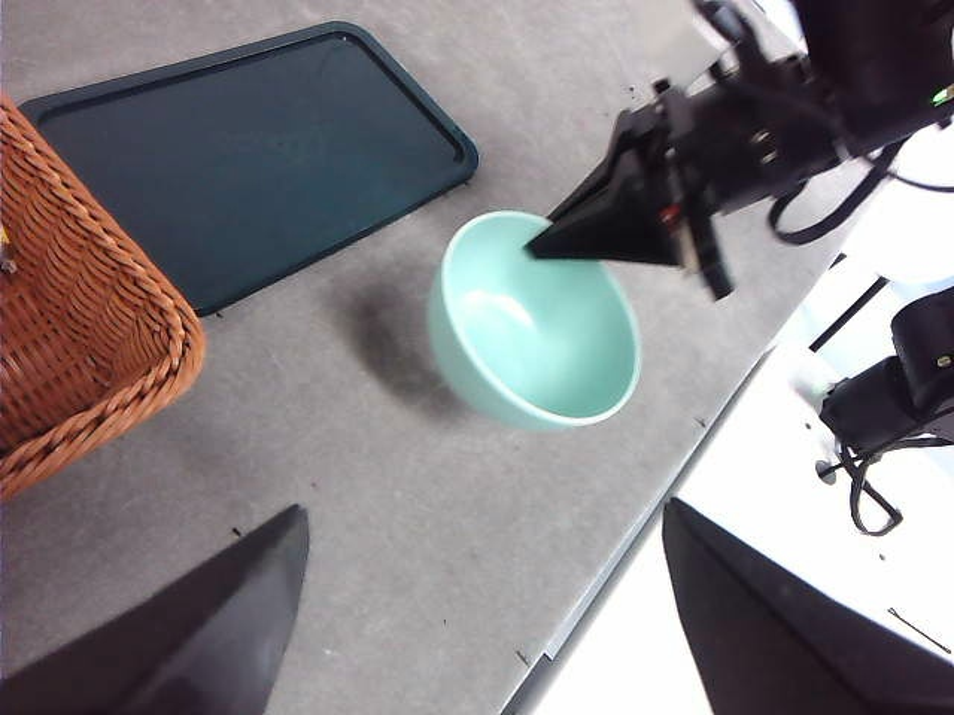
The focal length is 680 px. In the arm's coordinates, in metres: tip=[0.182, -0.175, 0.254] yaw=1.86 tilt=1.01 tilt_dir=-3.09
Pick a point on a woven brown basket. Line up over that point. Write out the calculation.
Woven brown basket: at (100, 338)
Where the gripper would land: (312, 709)
Error right in the picture ~ -0.126 m
Error up in the picture ~ 0.148 m
Picture right, in the arm's axes = (cos(yaw), sin(yaw)) = (cos(1.86), sin(1.86)) = (-0.285, 0.958)
Picture up, in the arm's axes = (-sin(yaw), cos(yaw)) = (-0.958, -0.285)
Move = error right * picture right + error up * picture up = -0.126 * (-0.285, 0.958) + 0.148 * (-0.958, -0.285) = (-0.106, -0.163) m
Target = tip + move = (0.182, -0.175) + (-0.106, -0.163) = (0.076, -0.338) m
Distance to move = sqrt((-0.106)**2 + (-0.163)**2) = 0.194 m
Lined up to begin with (within 0.02 m)? 0.194 >= 0.02, so no
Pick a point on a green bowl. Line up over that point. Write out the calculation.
Green bowl: at (534, 338)
Where the gripper would land: (312, 709)
Error right in the picture ~ 0.101 m
Error up in the picture ~ 0.204 m
Picture right, in the arm's axes = (cos(yaw), sin(yaw)) = (cos(1.86), sin(1.86)) = (-0.285, 0.958)
Picture up, in the arm's axes = (-sin(yaw), cos(yaw)) = (-0.958, -0.285)
Move = error right * picture right + error up * picture up = 0.101 * (-0.285, 0.958) + 0.204 * (-0.958, -0.285) = (-0.224, 0.039) m
Target = tip + move = (0.182, -0.175) + (-0.224, 0.039) = (-0.042, -0.136) m
Distance to move = sqrt((-0.224)**2 + 0.039**2) = 0.227 m
Lined up to begin with (within 0.02 m)? 0.227 >= 0.02, so no
